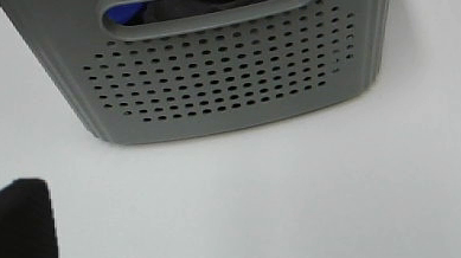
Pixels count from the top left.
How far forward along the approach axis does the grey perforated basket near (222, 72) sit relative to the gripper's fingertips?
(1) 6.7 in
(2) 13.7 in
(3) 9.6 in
(3) 9.6 in
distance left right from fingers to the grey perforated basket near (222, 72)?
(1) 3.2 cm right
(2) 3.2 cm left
(2) 3.2 cm left
